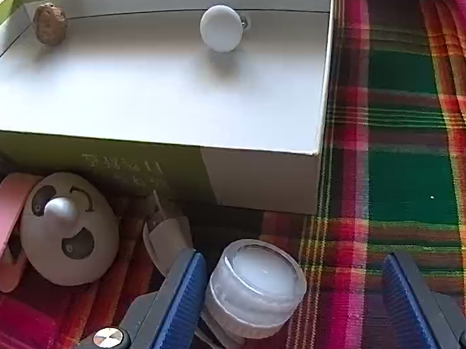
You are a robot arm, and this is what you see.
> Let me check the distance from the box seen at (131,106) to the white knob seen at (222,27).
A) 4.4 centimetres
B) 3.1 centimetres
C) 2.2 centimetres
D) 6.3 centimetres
D
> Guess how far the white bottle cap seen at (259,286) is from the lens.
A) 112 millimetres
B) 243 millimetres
A
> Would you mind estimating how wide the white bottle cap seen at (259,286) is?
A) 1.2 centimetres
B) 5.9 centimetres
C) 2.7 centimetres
C
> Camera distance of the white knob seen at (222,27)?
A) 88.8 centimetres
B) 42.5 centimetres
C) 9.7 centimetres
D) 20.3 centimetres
D
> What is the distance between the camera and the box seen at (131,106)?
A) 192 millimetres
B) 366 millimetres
A
